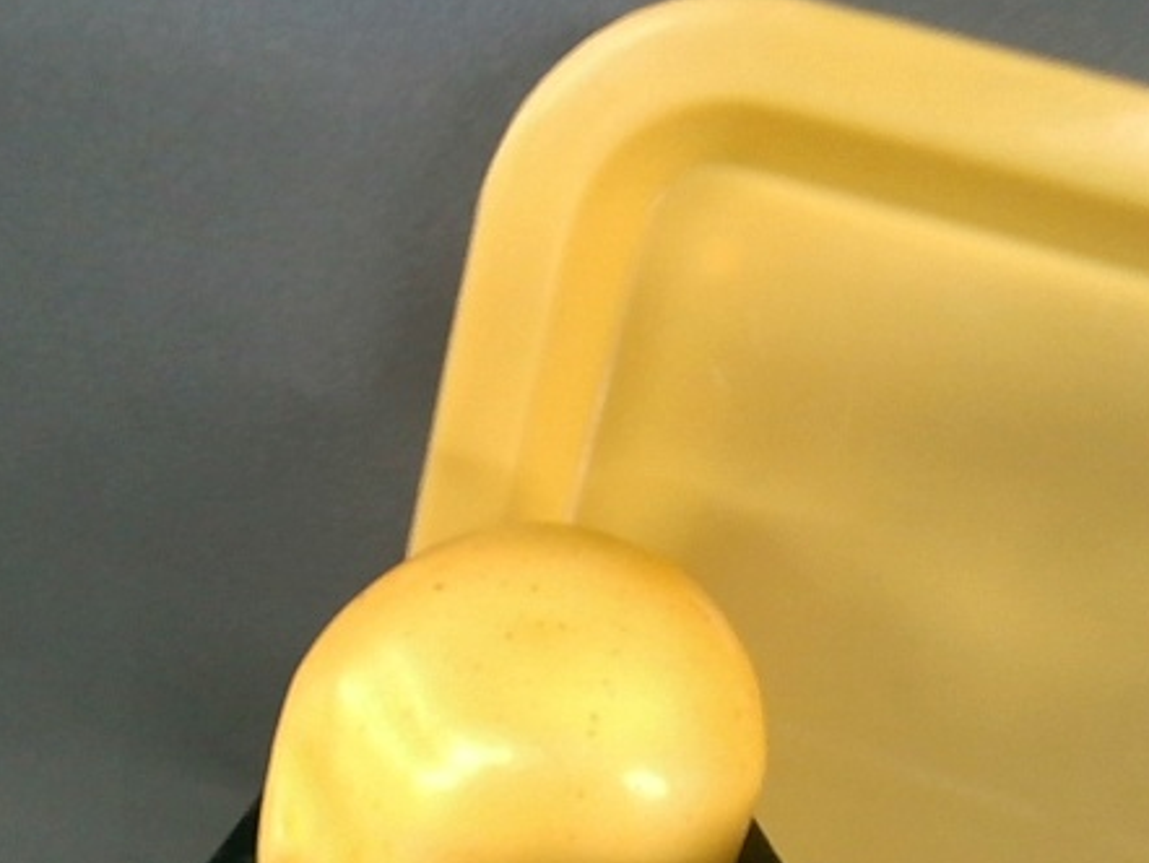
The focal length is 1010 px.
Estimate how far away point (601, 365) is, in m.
0.179
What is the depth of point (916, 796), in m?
0.204
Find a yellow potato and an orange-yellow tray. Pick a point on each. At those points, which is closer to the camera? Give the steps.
Yellow potato: pixel (518, 770), depth ≈ 11.2 cm
Orange-yellow tray: pixel (981, 354), depth ≈ 17.3 cm
Comparison: 11.2 < 17.3
Answer: yellow potato
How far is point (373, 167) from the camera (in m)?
0.176
